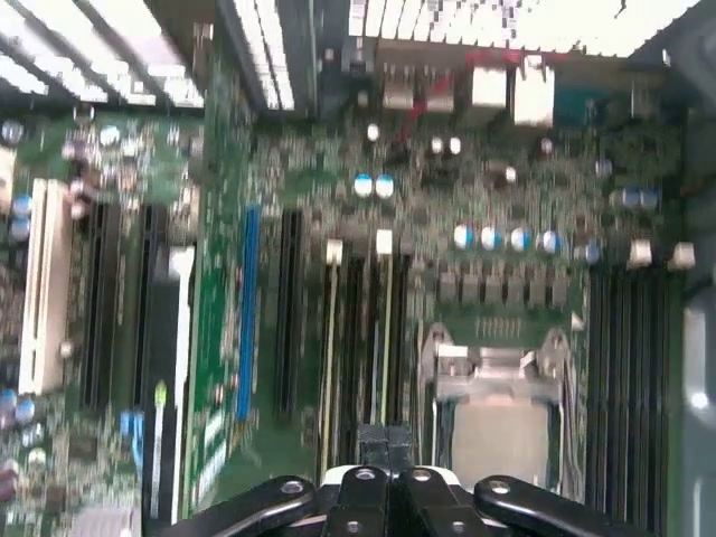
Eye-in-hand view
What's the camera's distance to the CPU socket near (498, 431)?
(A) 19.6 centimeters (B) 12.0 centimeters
A
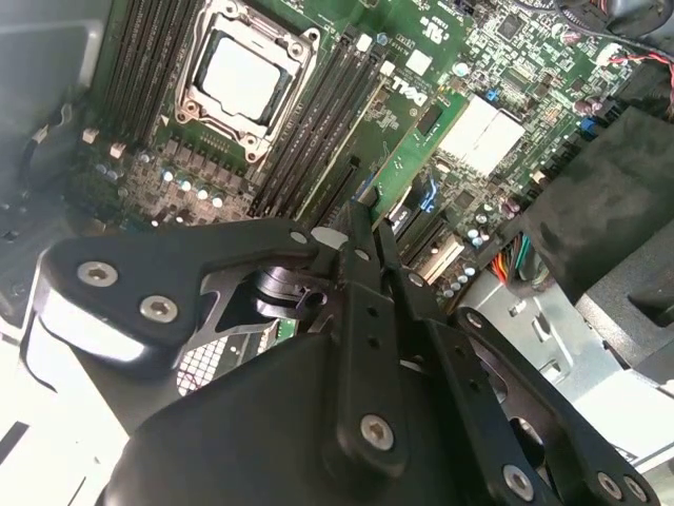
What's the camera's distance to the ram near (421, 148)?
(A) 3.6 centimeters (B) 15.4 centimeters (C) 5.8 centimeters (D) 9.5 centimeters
B
